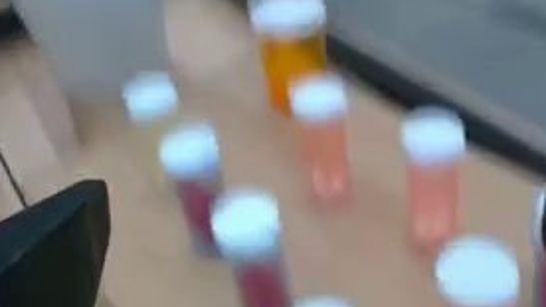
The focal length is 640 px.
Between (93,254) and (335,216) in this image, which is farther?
(335,216)

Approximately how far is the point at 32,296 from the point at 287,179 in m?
0.287

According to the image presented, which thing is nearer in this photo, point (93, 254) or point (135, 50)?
point (93, 254)

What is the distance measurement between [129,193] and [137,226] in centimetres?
3.1

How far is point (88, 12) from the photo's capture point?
473 millimetres

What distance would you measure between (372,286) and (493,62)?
1901 millimetres

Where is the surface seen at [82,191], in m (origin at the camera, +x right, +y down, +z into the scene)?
(-0.030, 0.006, 0.101)

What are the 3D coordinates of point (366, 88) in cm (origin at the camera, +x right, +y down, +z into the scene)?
(7.3, -5.1, 49.6)

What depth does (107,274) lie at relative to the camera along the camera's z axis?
1.086 feet

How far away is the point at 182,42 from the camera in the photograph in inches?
24.33

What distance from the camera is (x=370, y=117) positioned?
39.9 centimetres

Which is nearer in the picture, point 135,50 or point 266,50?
point 266,50

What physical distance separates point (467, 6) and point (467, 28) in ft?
0.532

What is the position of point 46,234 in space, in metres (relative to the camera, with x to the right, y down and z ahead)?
(-0.029, 0.010, 0.084)

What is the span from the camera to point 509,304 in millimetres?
211

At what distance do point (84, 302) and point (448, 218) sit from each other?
22.9 cm

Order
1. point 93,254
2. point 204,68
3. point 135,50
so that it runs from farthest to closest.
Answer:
point 204,68
point 135,50
point 93,254

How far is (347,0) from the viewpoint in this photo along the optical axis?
2.535 m

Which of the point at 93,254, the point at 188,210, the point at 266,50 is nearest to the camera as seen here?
the point at 93,254

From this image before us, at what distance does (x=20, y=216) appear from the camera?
9.0 centimetres

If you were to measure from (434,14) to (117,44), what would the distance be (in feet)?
6.644

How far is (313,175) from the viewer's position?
1.116ft

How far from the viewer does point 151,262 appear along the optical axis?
1.092 feet
